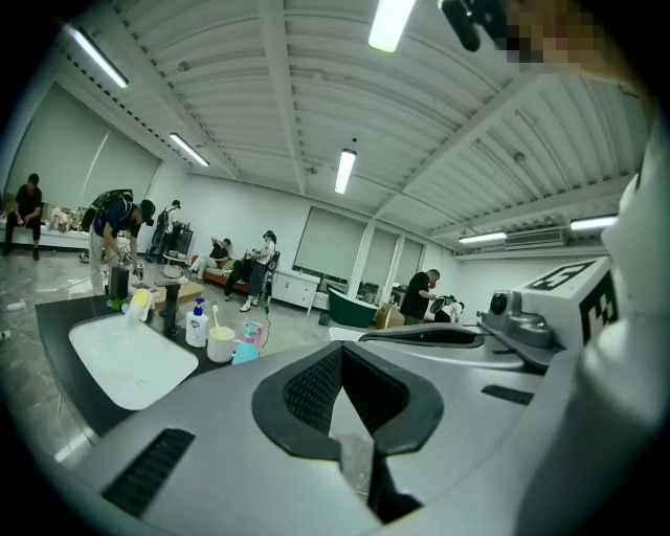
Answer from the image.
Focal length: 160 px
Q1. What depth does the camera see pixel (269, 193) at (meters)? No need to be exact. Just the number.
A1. 3.7

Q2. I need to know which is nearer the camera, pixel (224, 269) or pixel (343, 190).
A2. pixel (343, 190)

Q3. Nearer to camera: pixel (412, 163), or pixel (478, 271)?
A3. pixel (412, 163)

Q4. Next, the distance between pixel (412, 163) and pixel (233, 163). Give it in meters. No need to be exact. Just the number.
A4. 3.9

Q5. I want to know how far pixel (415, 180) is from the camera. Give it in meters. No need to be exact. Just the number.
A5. 2.0

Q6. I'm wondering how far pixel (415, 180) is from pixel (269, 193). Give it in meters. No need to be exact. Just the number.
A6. 3.4

